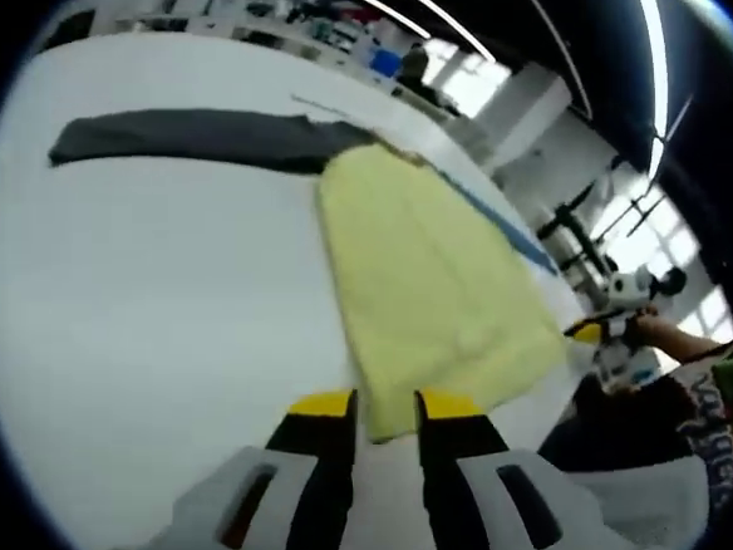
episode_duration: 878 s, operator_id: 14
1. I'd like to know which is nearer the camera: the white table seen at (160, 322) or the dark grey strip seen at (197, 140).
white table
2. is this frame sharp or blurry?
It's rather blurry, with soft edges across most of the frame.
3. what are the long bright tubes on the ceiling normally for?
lighting the room
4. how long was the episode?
878 s
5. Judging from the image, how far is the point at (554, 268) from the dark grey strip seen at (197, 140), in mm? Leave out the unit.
785
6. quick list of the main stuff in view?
yellow cloth, dark grey fabric, blue strip, white table, gripper jaws, part of a person
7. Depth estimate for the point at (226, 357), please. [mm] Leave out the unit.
111
